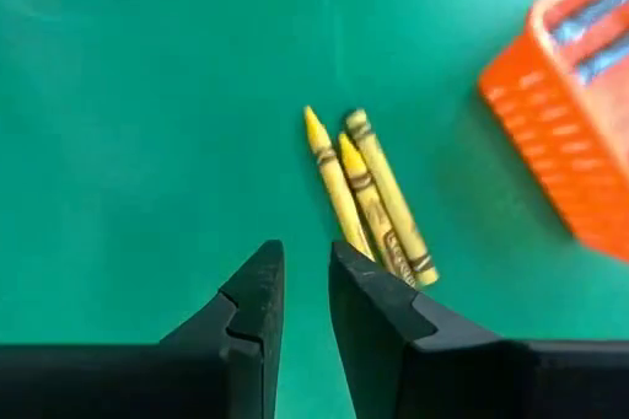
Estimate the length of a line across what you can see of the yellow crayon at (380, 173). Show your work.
Physical size ≈ 7.6 cm
Edge pixels: (353, 113), (431, 283)
Size in pixels = √((431 − 353)² + (283 − 113)²) = 187 px
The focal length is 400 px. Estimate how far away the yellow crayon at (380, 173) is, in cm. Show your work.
Distance from the camera = focal length × physical size / size in pixels = 400 × 7.6 / 187 = 16.3 cm
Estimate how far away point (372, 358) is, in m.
0.07
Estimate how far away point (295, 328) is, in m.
0.17
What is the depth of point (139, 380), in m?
0.03
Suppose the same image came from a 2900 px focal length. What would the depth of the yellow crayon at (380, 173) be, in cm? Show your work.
Distance from the camera = focal length × physical size / size in pixels = 2900 × 7.6 / 187 = 117.9 cm
